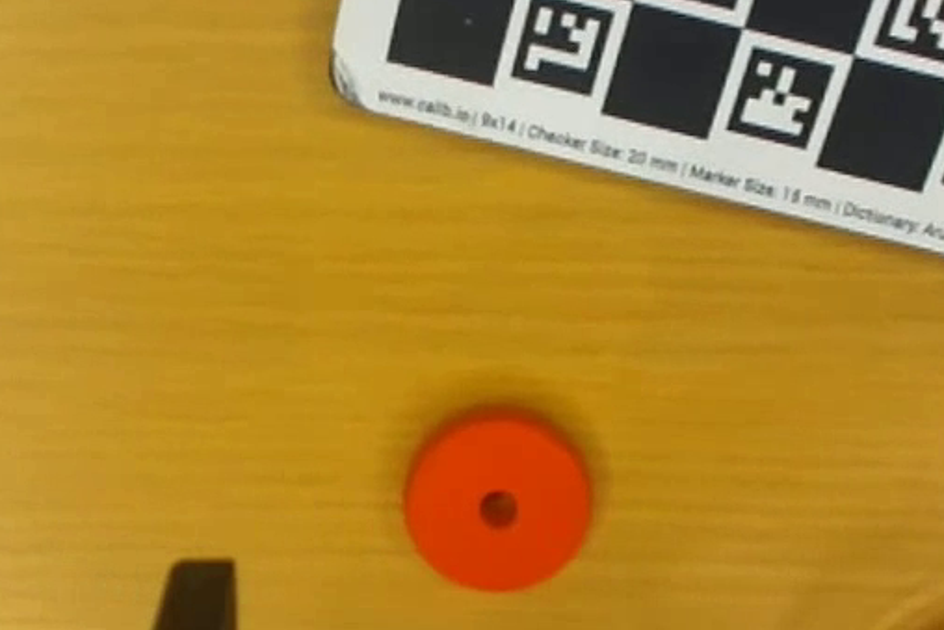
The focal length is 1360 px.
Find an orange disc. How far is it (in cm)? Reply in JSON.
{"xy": [497, 500], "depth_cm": 27.2}
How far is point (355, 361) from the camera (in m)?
0.271
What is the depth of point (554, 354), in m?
0.267
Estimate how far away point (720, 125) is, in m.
0.245
